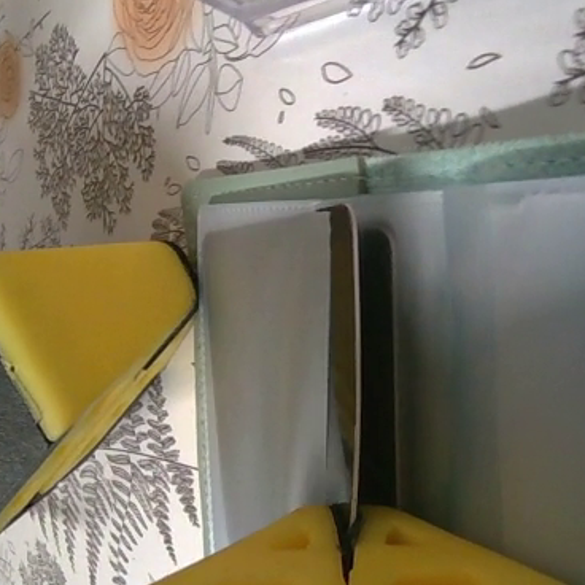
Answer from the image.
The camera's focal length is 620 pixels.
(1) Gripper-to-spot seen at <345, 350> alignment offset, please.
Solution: Right: 0.000 m; up: 0.025 m.
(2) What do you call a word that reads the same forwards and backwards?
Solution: A palindrome
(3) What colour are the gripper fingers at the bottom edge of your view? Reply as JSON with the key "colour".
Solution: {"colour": "yellow"}
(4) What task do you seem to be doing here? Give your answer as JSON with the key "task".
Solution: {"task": "handling a thin flat item at the clear pocket of a green folder or cover"}
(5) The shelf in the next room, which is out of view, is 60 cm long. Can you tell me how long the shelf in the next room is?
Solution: The shelf in the next room is 60 cm long.
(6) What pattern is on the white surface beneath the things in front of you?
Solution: Line-drawn leaves and flowers
